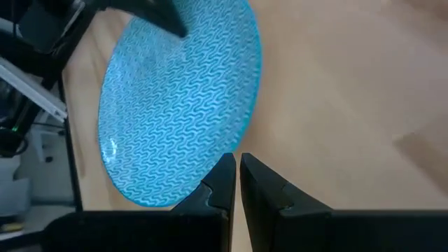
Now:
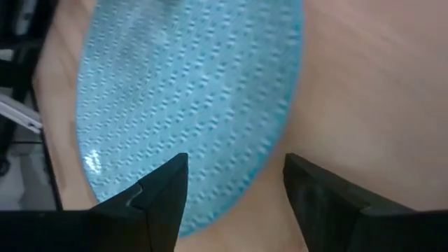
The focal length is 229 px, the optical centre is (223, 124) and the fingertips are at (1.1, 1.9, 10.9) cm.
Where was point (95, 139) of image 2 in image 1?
[114, 137]
